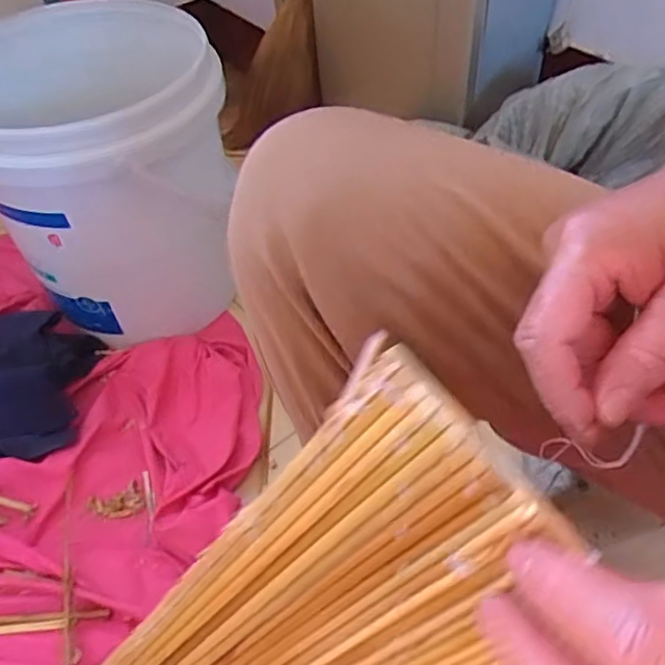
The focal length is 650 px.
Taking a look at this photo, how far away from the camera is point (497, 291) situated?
295 mm

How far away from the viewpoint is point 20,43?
73.6 centimetres

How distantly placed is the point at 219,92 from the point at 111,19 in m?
0.203

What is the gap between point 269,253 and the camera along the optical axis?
0.302 m

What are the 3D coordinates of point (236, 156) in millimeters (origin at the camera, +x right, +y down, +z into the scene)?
(-158, -293, 1071)

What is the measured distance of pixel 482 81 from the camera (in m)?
0.969

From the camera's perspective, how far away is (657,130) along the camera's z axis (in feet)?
2.539

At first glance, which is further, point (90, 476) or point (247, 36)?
point (247, 36)

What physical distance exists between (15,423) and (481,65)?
0.789 metres

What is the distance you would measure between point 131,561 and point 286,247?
1.548 ft

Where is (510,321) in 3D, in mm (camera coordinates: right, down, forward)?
(84, -5, 300)

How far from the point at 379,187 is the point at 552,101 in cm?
67.1

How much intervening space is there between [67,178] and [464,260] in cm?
45.0

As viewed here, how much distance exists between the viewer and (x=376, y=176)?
28.2 centimetres

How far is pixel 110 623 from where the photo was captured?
23.99 inches

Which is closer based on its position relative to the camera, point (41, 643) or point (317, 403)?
point (317, 403)

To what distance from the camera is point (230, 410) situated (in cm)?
72.9

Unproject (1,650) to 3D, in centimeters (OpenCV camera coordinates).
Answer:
(-29.9, 28.8, 60.6)

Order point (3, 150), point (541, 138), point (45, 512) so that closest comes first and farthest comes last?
point (3, 150) → point (45, 512) → point (541, 138)

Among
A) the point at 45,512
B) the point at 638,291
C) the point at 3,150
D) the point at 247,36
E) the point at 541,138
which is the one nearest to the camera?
the point at 638,291

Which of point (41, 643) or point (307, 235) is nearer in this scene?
point (307, 235)

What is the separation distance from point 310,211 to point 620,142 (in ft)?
2.232

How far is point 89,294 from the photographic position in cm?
75.2
